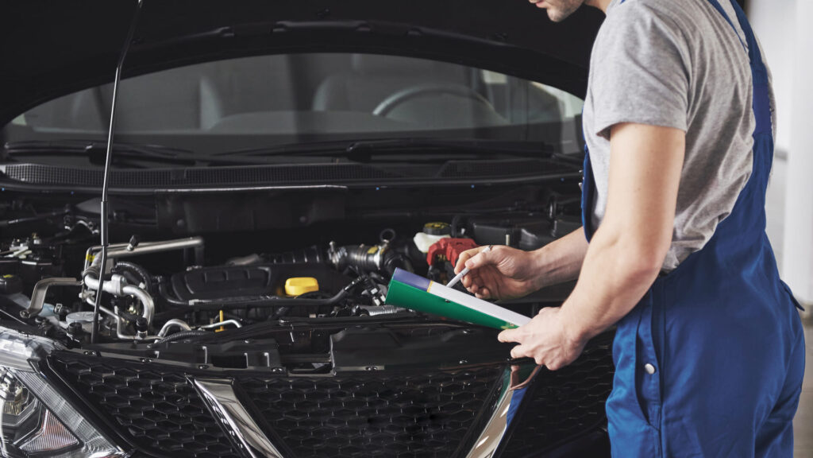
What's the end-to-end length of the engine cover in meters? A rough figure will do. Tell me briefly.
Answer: It comes to about 0.4m.
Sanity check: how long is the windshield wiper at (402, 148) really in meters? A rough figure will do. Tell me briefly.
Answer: It's 0.9m long.
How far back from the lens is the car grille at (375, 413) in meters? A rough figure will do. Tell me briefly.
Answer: It's 2.0m away.
